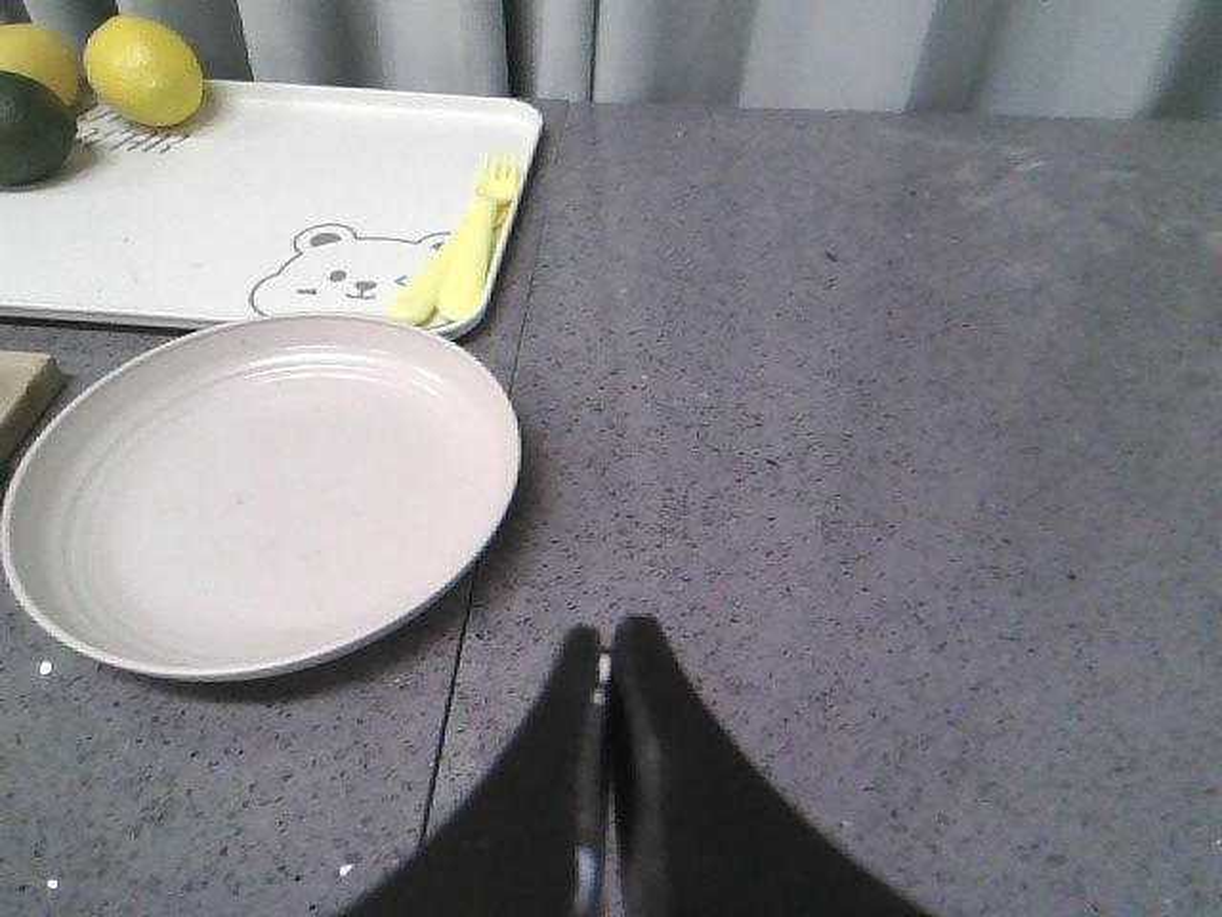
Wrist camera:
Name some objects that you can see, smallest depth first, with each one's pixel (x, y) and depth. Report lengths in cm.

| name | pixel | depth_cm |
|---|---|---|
| white oval plate | [258, 497] | 40.4 |
| white tray | [273, 199] | 57.4 |
| yellow plastic fork | [499, 180] | 57.9 |
| yellow lemon | [140, 67] | 59.1 |
| yellow lemon | [33, 50] | 60.1 |

